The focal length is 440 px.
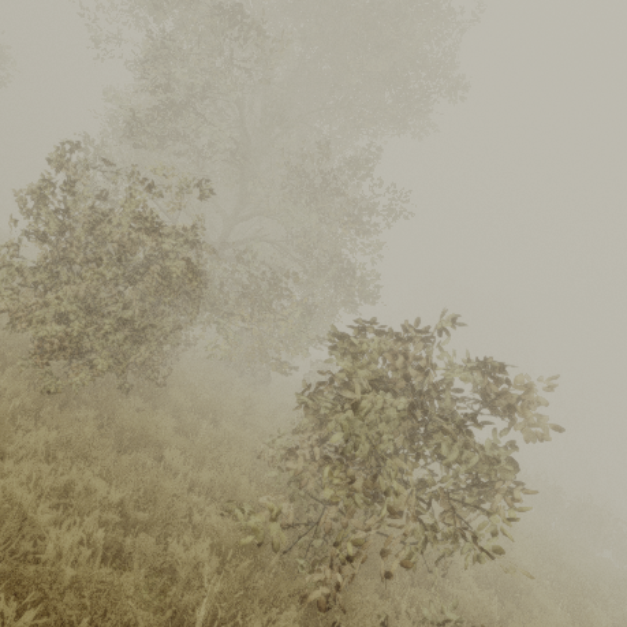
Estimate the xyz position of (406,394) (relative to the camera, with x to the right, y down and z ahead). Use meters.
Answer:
(1.28, 1.09, 6.30)

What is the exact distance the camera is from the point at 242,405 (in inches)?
468

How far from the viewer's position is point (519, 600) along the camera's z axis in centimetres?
798

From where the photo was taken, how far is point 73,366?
650 centimetres

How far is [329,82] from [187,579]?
52.3 feet

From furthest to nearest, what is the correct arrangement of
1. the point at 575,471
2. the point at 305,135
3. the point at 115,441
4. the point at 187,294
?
1. the point at 575,471
2. the point at 305,135
3. the point at 187,294
4. the point at 115,441

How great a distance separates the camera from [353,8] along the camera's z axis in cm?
1345

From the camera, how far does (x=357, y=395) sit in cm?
497

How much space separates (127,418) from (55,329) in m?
1.77

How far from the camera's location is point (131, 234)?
6096 millimetres

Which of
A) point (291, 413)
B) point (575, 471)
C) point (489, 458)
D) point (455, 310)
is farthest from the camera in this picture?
point (455, 310)

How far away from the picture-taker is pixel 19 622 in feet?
8.86

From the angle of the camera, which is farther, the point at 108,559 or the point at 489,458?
the point at 489,458

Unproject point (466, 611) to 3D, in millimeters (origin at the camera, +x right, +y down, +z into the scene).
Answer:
(2099, 4085, 6600)

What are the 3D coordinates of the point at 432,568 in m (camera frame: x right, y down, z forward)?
(1.79, 3.85, 7.18)

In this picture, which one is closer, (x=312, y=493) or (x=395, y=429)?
(x=395, y=429)

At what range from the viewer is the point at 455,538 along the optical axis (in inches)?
201

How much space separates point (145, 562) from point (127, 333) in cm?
355

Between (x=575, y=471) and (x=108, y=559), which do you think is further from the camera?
(x=575, y=471)

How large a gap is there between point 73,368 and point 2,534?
3.19 metres

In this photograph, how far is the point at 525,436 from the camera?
5733 mm

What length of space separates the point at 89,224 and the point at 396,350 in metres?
5.10
